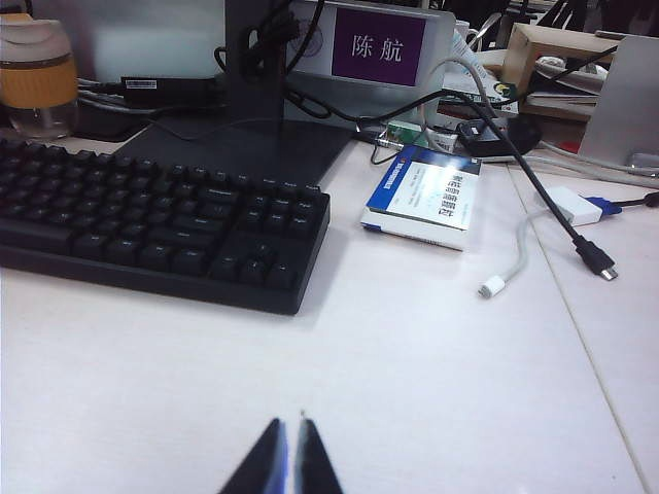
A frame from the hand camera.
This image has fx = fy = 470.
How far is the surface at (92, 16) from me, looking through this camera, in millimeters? Roughly 623 millimeters from the viewpoint.
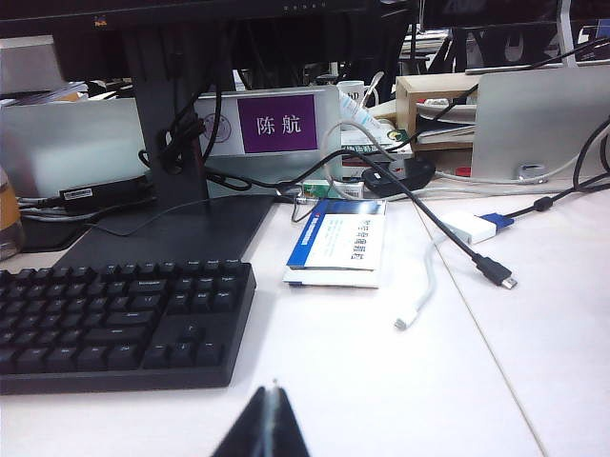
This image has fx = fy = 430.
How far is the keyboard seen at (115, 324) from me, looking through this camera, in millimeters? Roughly 361 millimeters from the viewpoint.
